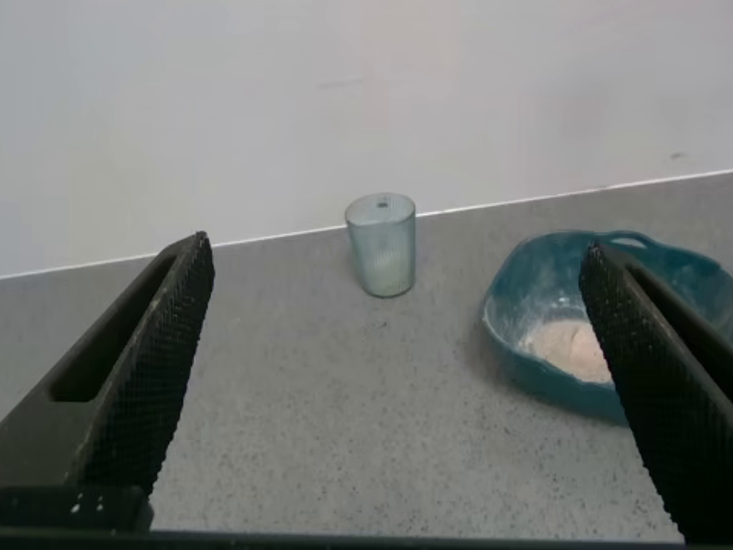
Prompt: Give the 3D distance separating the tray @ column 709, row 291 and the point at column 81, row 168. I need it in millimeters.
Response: 790

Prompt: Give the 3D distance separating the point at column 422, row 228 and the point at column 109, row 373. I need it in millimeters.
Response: 675

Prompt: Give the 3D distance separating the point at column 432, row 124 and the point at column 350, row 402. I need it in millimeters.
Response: 404

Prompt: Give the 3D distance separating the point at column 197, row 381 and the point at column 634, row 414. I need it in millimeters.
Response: 521

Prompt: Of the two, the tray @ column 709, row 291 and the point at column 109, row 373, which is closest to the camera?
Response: point at column 109, row 373

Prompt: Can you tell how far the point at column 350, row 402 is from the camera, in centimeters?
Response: 50.0

